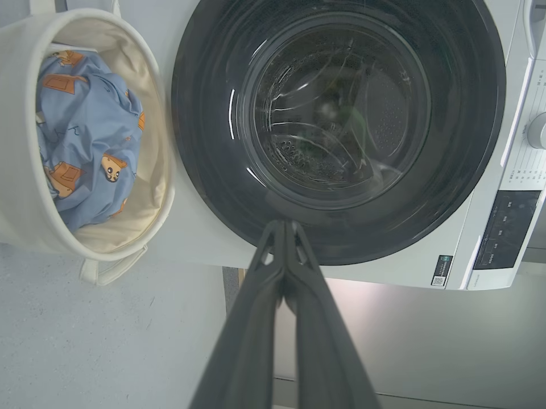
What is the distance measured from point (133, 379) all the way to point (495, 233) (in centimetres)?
98.5

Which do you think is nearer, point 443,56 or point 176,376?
point 443,56

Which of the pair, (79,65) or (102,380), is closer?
(79,65)

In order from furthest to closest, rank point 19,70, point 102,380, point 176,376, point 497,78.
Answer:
point 176,376 → point 102,380 → point 497,78 → point 19,70

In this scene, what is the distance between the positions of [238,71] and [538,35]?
43.9 cm

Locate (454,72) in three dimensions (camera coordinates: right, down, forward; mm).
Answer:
(256, -186, 369)

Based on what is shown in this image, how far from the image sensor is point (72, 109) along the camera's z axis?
31.6 centimetres

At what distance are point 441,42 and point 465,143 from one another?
14.7cm

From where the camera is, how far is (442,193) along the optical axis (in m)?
0.418

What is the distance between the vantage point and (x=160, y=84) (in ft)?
1.533

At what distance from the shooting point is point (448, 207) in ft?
1.366

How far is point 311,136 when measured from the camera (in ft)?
1.608

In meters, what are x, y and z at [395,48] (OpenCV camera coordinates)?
(0.183, -0.233, 0.396)

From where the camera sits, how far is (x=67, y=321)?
592 millimetres

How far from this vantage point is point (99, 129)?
1.083 feet

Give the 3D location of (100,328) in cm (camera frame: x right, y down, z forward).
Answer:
(-40.4, 29.3, 68.7)

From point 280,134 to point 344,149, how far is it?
118mm

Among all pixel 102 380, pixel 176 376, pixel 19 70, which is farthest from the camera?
pixel 176 376

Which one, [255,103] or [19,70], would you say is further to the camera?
[255,103]

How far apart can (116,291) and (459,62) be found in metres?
0.851

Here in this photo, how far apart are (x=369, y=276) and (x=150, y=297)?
67.4cm

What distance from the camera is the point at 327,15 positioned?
408mm

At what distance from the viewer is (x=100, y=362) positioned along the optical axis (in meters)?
0.690
